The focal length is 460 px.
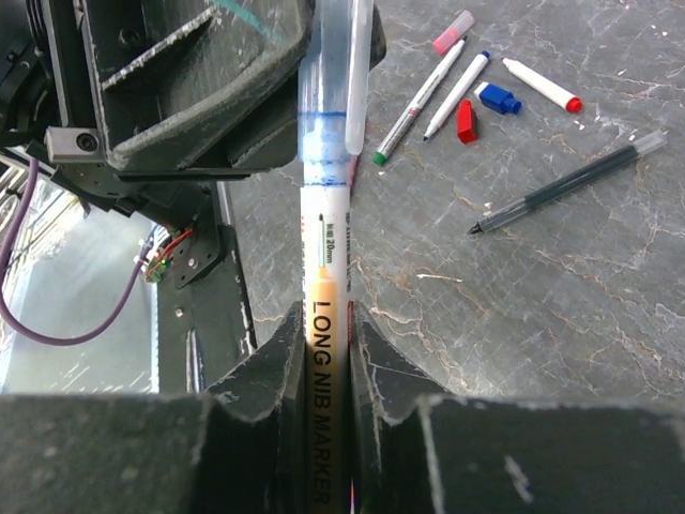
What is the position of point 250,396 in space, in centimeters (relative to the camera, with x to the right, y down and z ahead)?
(-1.5, 2.3, 7.6)

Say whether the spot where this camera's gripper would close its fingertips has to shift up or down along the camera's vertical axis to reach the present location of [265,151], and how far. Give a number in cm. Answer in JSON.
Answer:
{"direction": "up", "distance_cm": 5.2}

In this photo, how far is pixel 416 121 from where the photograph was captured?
38.9cm

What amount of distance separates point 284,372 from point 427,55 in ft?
1.318

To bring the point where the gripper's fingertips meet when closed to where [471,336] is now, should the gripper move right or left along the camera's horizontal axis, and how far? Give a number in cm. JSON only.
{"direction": "right", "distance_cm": 8.1}

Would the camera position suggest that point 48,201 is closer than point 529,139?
No

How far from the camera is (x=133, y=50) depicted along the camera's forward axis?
138 millimetres

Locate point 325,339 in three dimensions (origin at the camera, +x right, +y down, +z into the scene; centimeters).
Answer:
(-0.4, 1.9, 10.4)

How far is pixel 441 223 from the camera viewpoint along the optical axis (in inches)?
12.87

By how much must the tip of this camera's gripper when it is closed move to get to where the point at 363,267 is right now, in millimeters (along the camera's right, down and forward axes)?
(20, -10, 203)

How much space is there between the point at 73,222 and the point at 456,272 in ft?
2.428

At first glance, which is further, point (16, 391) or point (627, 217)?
point (16, 391)

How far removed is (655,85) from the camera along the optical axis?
0.914 ft

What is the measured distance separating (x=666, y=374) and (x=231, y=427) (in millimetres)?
236

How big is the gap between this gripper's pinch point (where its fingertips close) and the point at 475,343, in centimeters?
15.2

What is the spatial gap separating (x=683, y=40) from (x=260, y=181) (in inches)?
14.45

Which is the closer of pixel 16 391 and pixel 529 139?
pixel 529 139

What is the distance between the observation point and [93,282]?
0.630m

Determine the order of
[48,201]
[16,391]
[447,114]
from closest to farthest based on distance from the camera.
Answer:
[447,114] → [16,391] → [48,201]

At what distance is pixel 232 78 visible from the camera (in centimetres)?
10.5

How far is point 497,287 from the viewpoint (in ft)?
0.921

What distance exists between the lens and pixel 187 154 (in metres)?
0.140

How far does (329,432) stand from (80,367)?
1.791 feet

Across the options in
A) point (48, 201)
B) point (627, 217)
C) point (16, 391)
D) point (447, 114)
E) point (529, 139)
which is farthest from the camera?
point (48, 201)

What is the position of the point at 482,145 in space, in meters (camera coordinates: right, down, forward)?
(0.101, -0.081, 0.337)

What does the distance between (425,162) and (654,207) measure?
0.161 m

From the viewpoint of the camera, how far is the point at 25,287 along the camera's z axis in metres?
0.797
